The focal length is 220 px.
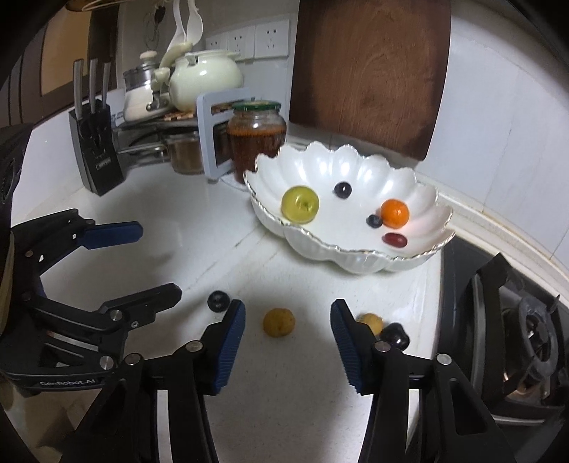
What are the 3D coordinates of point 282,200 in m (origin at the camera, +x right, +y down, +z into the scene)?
(-0.006, -0.056, 0.274)

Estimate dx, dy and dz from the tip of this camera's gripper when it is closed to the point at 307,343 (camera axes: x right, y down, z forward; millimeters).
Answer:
(16, 50, 51)

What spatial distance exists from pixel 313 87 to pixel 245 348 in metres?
0.411

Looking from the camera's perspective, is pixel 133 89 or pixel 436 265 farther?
pixel 133 89

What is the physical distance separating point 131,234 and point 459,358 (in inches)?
13.09

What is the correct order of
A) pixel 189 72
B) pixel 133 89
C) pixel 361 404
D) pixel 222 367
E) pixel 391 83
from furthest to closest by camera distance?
pixel 133 89
pixel 189 72
pixel 391 83
pixel 361 404
pixel 222 367

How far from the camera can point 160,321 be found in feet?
0.603

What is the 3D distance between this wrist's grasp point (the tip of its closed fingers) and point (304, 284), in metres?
0.102

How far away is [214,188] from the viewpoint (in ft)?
1.229

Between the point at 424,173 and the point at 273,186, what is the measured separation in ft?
0.918

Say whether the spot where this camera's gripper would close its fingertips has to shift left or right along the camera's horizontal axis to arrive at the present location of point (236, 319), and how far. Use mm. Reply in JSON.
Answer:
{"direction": "left", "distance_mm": 27}

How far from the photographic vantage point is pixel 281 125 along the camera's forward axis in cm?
32.1

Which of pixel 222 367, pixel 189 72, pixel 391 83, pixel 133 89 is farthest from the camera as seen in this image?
pixel 133 89

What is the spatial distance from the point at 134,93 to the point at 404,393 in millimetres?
624

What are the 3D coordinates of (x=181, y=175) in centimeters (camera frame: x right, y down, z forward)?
(-22.9, -15.2, 42.1)

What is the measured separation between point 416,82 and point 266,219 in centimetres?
31.5

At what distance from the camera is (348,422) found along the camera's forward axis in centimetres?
12.6

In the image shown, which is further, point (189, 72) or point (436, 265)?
point (189, 72)

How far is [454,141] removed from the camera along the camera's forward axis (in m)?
0.266

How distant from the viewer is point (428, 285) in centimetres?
23.0

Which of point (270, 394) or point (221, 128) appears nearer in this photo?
point (270, 394)

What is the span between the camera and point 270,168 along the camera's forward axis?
31.8 cm

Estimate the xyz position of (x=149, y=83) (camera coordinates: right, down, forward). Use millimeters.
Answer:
(-323, -376, 330)

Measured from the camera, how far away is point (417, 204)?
0.302 m

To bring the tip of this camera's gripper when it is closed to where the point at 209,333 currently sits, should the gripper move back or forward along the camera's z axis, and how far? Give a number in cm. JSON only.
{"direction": "back", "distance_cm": 4.2}

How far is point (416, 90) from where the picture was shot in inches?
9.17

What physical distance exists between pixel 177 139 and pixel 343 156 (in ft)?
1.037
